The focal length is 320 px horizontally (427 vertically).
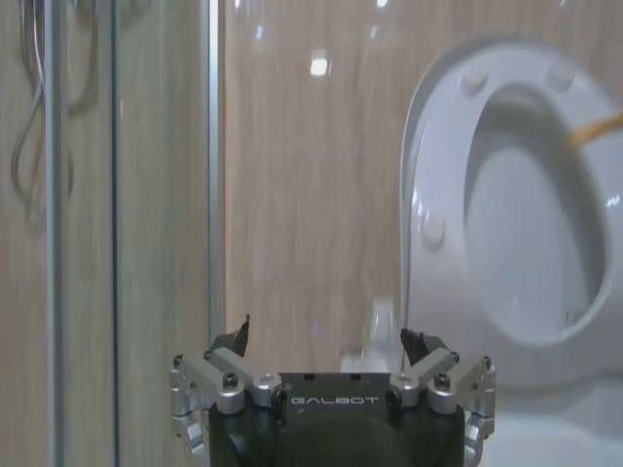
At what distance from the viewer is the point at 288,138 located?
33.41 inches

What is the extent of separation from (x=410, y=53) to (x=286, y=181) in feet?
1.354

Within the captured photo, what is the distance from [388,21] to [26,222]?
1.026 meters

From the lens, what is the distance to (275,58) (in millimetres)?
847

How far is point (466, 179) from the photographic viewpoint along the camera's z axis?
0.528 meters

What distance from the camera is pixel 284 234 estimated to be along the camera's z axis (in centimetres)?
84.6

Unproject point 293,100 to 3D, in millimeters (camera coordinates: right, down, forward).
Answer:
(-53, -282, 847)

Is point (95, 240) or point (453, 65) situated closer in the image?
point (453, 65)

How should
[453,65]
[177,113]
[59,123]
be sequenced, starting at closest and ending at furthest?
1. [59,123]
2. [453,65]
3. [177,113]

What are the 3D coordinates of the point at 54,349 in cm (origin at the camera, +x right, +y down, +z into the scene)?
(-30.3, 9.6, 37.1)

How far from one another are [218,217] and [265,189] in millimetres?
134

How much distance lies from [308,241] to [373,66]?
1.280ft

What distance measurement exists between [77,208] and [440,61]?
2.890 feet

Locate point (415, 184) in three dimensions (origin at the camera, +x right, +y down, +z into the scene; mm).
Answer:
(158, -66, 489)

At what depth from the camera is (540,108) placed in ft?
1.662

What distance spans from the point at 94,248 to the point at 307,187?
0.563 m

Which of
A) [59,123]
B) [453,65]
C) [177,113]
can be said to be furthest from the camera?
[177,113]

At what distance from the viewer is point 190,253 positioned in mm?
747

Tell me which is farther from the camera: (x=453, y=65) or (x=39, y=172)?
(x=39, y=172)

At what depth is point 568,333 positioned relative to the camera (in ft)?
1.444

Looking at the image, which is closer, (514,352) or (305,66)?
(514,352)

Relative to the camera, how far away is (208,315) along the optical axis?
0.766 m

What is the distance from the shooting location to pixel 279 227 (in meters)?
0.847
